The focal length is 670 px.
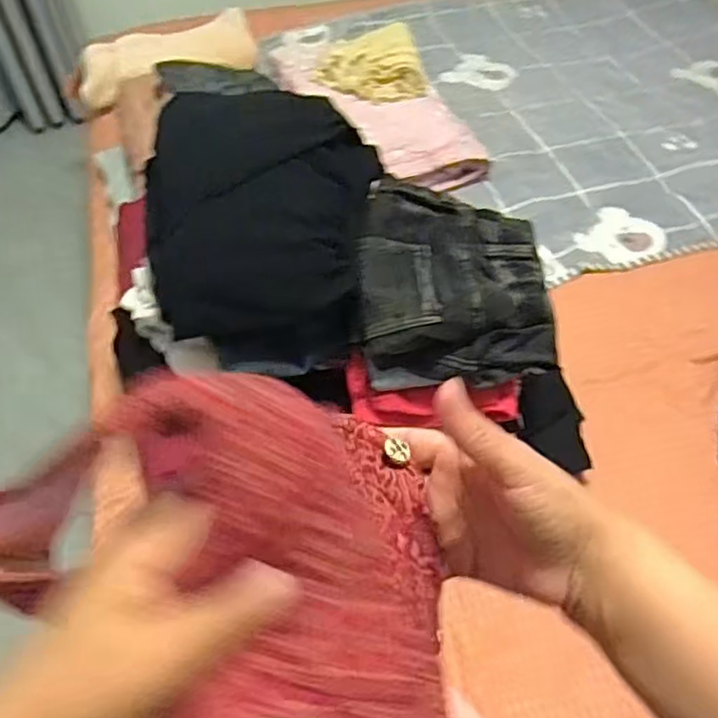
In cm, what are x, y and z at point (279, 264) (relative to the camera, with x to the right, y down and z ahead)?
(-9.2, -11.0, 77.2)

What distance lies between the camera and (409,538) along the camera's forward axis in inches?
13.43

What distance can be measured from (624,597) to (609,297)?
2.986ft

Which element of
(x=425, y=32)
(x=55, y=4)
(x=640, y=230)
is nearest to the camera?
(x=640, y=230)

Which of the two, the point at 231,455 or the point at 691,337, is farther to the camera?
the point at 691,337

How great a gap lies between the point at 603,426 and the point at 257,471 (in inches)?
33.99

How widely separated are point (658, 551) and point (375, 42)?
1.306m

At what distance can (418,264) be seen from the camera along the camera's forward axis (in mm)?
787

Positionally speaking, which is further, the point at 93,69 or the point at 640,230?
the point at 93,69

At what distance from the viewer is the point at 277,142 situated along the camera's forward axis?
30.04 inches

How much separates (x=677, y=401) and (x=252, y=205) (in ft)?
2.294

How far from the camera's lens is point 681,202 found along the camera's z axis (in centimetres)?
130.9

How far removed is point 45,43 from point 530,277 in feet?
6.634

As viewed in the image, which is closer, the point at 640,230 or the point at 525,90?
the point at 640,230

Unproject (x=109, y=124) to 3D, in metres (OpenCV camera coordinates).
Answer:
(-0.528, -0.498, 1.414)

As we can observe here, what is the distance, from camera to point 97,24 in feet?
6.944

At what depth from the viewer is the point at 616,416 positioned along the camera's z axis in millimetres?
1022

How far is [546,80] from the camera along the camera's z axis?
1571mm

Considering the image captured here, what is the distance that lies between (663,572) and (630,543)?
0.018 m

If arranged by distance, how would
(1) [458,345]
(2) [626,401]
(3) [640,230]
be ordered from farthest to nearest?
(3) [640,230], (2) [626,401], (1) [458,345]

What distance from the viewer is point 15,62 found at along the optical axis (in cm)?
211.8

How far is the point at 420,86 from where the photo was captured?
4.324 ft

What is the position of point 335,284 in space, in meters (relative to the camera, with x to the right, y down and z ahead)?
(-0.027, -0.085, 0.759)
